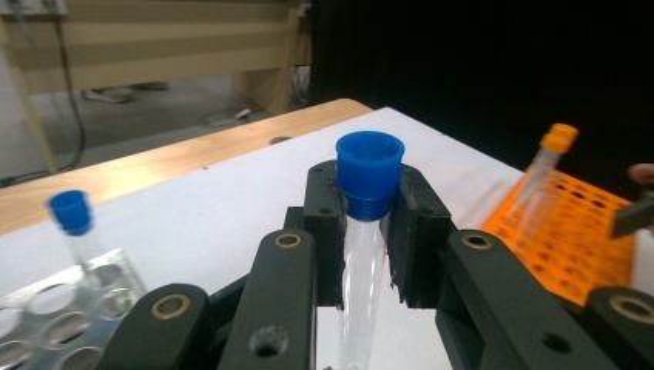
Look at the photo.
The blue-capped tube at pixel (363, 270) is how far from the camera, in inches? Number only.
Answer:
4.1
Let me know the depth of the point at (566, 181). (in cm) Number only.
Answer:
42.4
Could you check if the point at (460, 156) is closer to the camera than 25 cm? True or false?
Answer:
False.
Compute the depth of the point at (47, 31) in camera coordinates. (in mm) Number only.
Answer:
1120
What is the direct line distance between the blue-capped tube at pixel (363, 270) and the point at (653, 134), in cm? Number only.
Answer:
109.7
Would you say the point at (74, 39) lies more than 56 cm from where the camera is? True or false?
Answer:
True.
